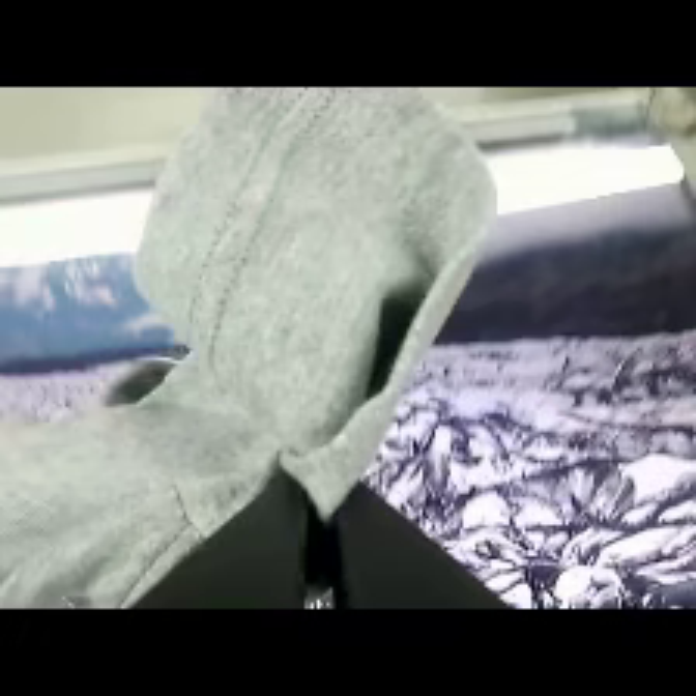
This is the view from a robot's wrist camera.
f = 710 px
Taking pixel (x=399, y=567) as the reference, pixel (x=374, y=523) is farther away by 2 centimeters.
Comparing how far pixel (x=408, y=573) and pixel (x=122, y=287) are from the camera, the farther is pixel (x=122, y=287).
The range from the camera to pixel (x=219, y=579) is 13 centimeters.
